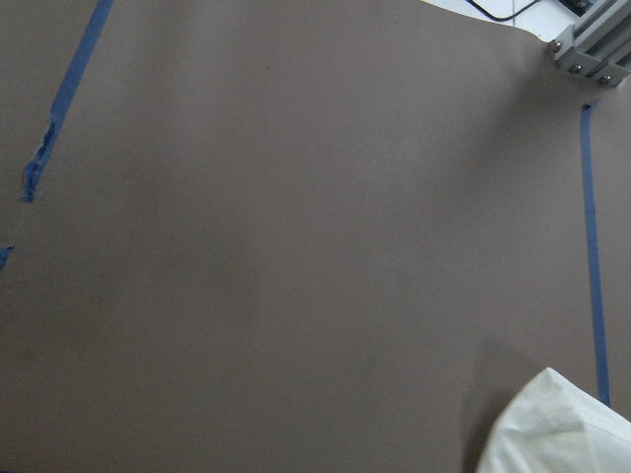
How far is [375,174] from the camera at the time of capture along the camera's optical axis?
0.33 meters

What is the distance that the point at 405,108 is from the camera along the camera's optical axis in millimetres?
356

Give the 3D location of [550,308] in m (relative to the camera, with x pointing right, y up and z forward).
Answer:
(0.170, -0.051, 0.333)

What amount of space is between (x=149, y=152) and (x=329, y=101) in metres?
0.13

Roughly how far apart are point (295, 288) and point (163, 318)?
3.16 inches

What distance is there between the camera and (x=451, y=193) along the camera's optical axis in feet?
1.12

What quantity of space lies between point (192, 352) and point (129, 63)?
0.20 m

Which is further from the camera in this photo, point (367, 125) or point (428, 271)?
point (367, 125)

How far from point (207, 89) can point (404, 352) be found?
0.727ft

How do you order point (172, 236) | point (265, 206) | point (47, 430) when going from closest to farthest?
point (47, 430), point (172, 236), point (265, 206)

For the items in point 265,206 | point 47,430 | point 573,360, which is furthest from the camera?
point 573,360

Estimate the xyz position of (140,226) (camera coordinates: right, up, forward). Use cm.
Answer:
(-10.6, 0.8, 27.7)

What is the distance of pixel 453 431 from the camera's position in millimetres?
285

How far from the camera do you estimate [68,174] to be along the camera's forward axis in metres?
0.28

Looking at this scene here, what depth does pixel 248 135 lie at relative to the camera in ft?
1.03

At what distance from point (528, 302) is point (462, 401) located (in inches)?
3.60

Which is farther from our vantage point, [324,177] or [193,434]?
[324,177]

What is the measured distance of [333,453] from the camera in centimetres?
26.3

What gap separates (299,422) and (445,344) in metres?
0.11

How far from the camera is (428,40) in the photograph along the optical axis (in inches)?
15.17

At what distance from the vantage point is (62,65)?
29.8cm

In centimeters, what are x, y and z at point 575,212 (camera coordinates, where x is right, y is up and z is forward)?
(20.8, 2.2, 36.7)
